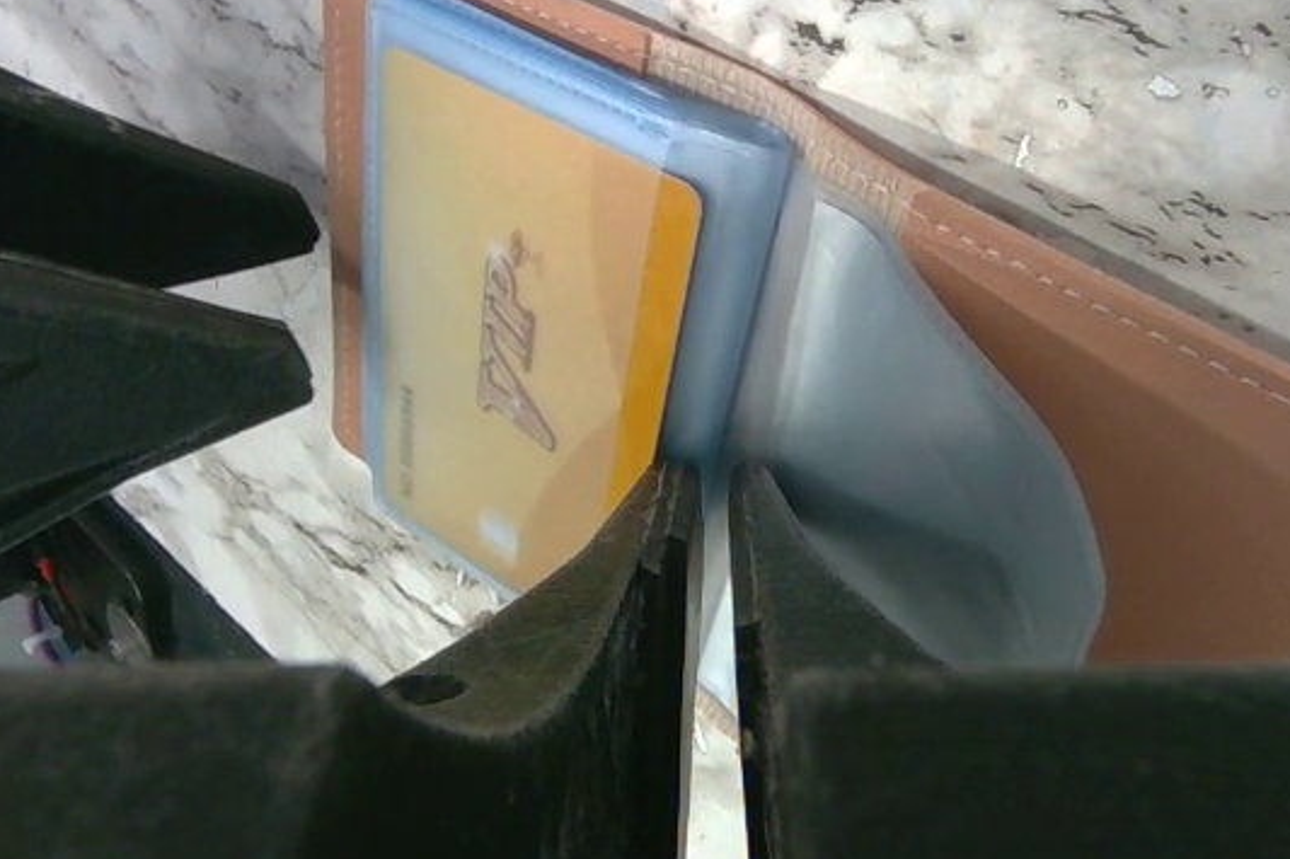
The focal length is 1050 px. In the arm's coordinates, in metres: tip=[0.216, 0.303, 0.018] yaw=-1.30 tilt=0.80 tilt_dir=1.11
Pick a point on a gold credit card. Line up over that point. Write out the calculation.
Gold credit card: at (536, 233)
Spot straight below the gripper: (744, 469)
Offset right in the image ≈ -0.024 m
Offset up in the image ≈ 0.035 m
Image right, in the arm's axes = (cos(yaw), sin(yaw)) = (cos(-1.30), sin(-1.30)) = (0.267, -0.964)
Image up, in the arm's axes = (-sin(yaw), cos(yaw)) = (0.964, 0.267)
Move = offset right × image right + offset up × image up = -0.024 × (0.267, -0.964) + 0.035 × (0.964, 0.267) = (0.027, 0.032) m
Goal = tip + move = (0.216, 0.303) + (0.027, 0.032) = (0.243, 0.335) m
Distance to move = √(0.027² + 0.032²) = 0.042 m
Lined up already (within 0.02 m)? 0.042 ≥ 0.02, so no
